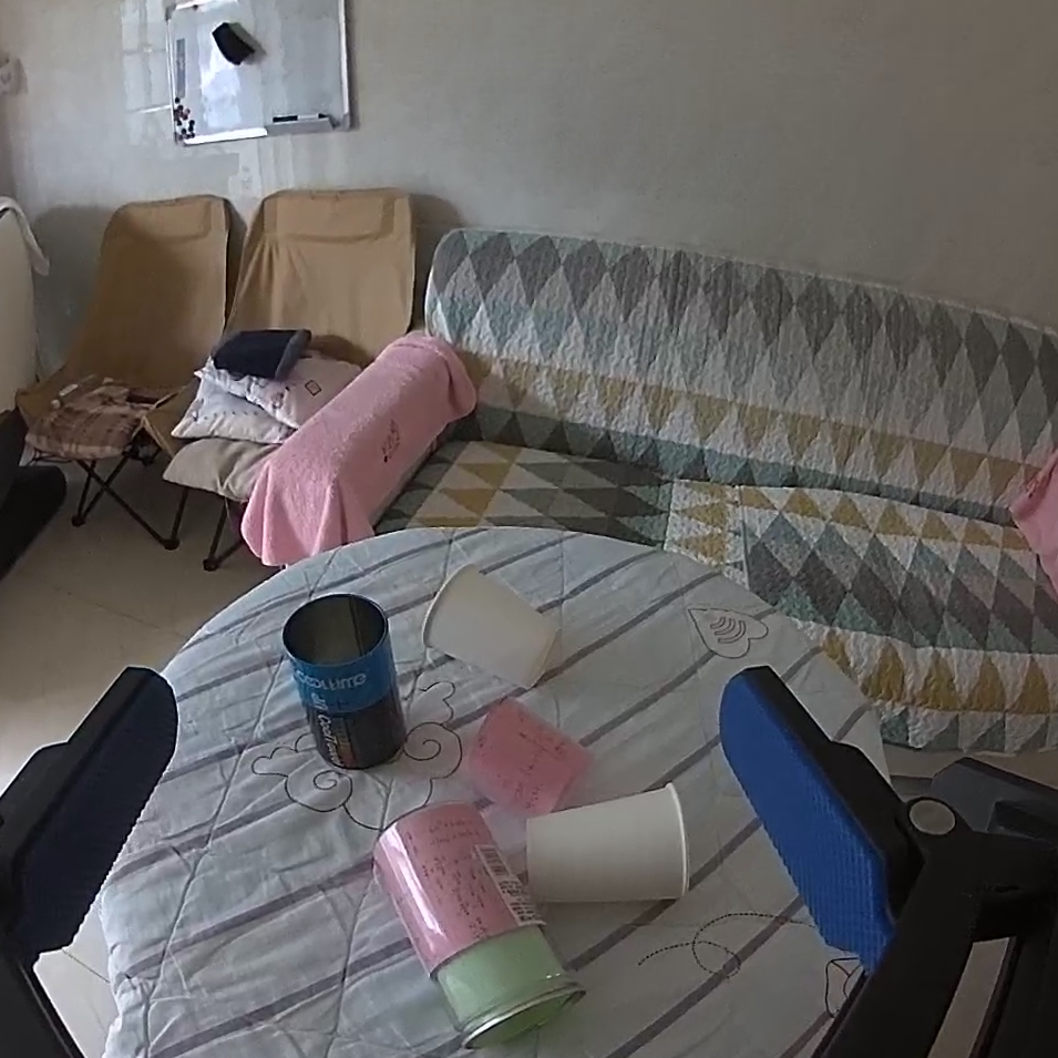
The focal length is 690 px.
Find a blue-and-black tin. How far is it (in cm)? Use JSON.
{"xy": [347, 680], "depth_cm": 38.2}
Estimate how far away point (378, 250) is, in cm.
160.8
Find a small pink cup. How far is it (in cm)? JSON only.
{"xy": [527, 756], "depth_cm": 37.8}
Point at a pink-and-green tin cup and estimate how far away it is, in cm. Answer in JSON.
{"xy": [476, 924], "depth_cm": 27.9}
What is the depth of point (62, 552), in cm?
177.7
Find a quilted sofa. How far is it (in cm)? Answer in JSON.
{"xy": [791, 438], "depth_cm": 131.3}
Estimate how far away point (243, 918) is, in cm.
32.8
